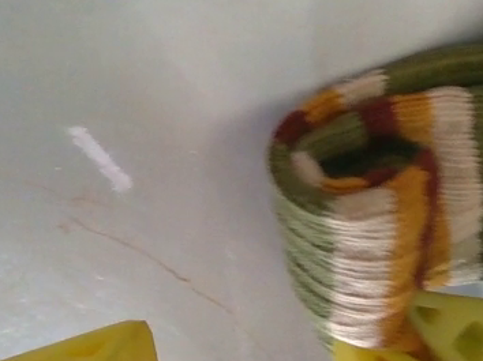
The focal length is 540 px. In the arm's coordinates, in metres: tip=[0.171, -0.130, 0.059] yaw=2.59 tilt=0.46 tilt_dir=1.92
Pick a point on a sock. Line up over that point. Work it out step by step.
Sock: pixel (440, 168)
Spot straight below the gripper: (242, 171)
Gap right in the image ≈ 0.044 m
Gap up in the image ≈ 0.000 m
Image right, in the arm's axes = (cos(yaw), sin(yaw)) = (cos(2.59), sin(2.59)) = (-0.852, 0.524)
Image up, in the arm's axes = (-sin(yaw), cos(yaw)) = (-0.524, -0.852)
Move = gap right × image right + gap up × image up = 0.044 × (-0.852, 0.524) + 0.000 × (-0.524, -0.852) = (-0.037, 0.023) m
Goal = tip + move = (0.171, -0.130) + (-0.037, 0.023) = (0.134, -0.107) m
Distance to move = √((-0.037)² + 0.023²) = 0.044 m
Lined up before the move (within 0.02 m)? 0.044 ≥ 0.02, so no
